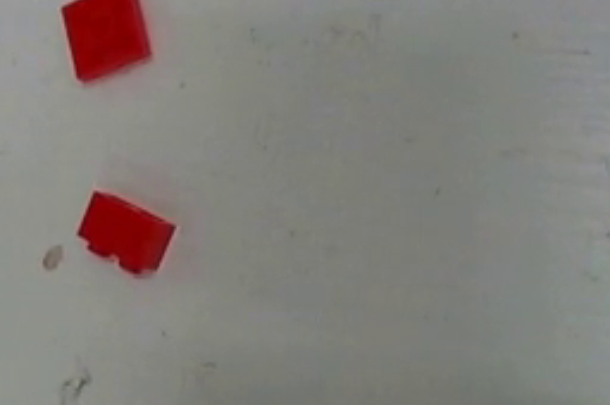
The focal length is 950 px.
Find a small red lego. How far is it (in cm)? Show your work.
Location: (122, 232)
Edge pixels: (112, 258), (138, 207)
Apparent span = √((138 - 112)² + (258 - 207)²) = 57 px
True span ≈ 1.1 cm
Distance = focal length × true span / apparent span = 950 × 1.1 / 57 = 18.3 cm
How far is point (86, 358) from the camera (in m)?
0.19
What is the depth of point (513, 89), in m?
0.16
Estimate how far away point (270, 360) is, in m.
0.18
